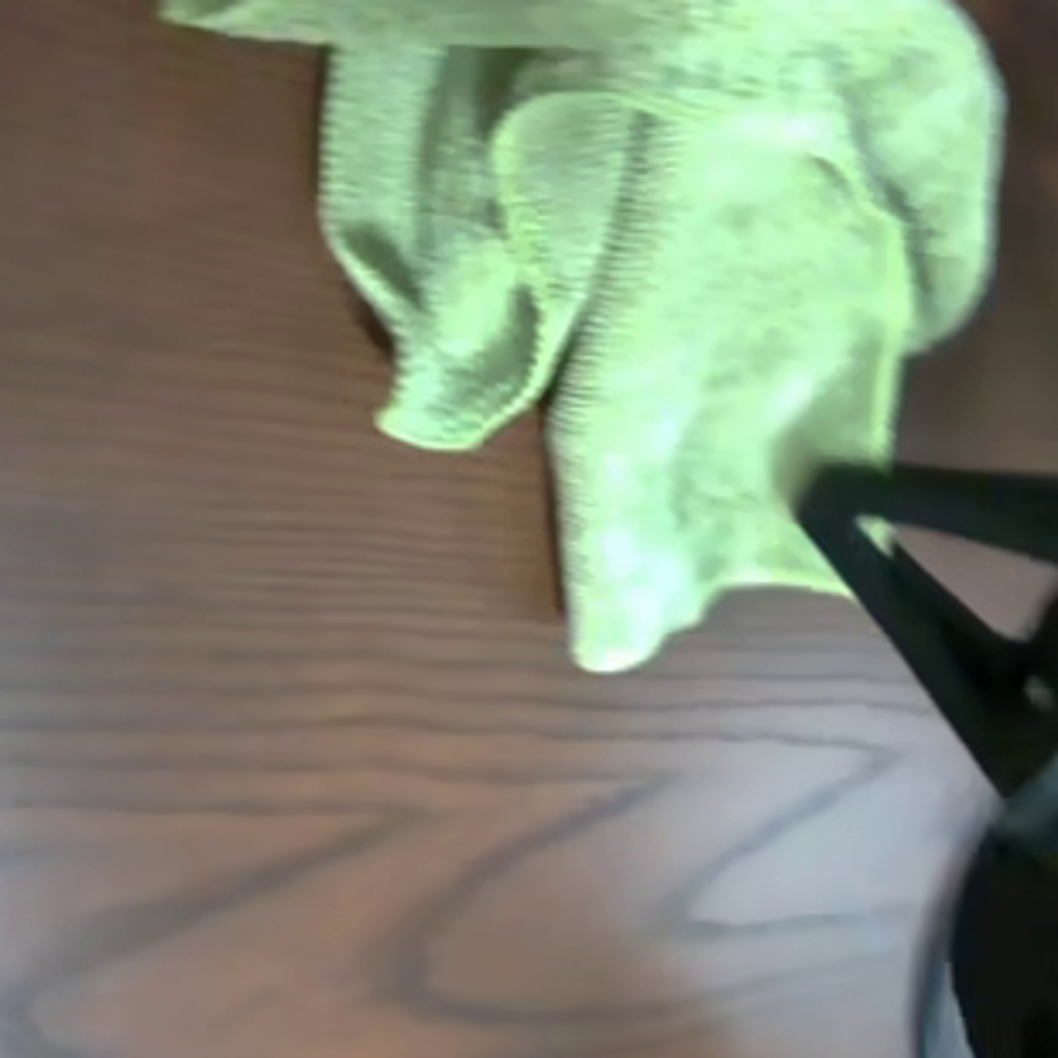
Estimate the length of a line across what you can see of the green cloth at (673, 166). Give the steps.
Real span ≈ 12.2 cm
Endpoints: (383, 319), (959, 16)
Span in the image = √((959 - 383)² + (319 - 16)²) = 651 px
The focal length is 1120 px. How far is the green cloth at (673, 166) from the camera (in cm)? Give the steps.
Distance from the camera = focal length · real span / span in the image = 1120 · 12.2 / 651 = 21.0 cm
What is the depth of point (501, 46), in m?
0.20
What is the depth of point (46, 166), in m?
0.19
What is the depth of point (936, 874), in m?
0.41
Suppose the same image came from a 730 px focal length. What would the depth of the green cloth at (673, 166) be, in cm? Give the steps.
Distance from the camera = focal length · real span / span in the image = 730 · 12.2 / 651 = 13.7 cm
